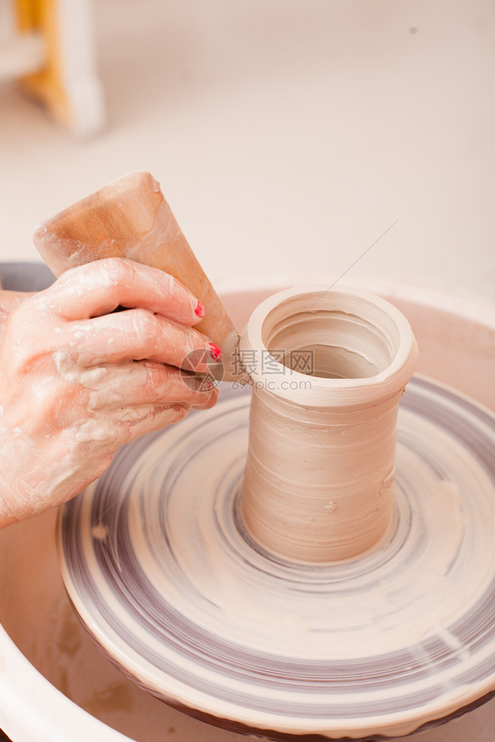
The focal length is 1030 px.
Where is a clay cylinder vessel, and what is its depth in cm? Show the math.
Pixel: (323, 421)
Endpoints: (312, 559), (334, 290)
Span in the image = sqrt((334 - 312)**2 + (559 - 290)**2) = 270 px
Actual span ~ 14.0 cm
Distance = focal length * actual span / span in the image = 1030 * 14.0 / 270 = 53.4 cm
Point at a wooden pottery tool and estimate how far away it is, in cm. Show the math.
Pixel: (137, 240)
Endpoints: (75, 203), (238, 334)
Span in the image = sqrt((238 - 75)**2 + (334 - 203)**2) = 209 px
Actual span ~ 10.0 cm
Distance = focal length * actual span / span in the image = 1030 * 10.0 / 209 = 49.3 cm
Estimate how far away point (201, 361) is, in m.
0.517
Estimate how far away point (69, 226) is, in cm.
48.5
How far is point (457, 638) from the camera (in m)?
0.513
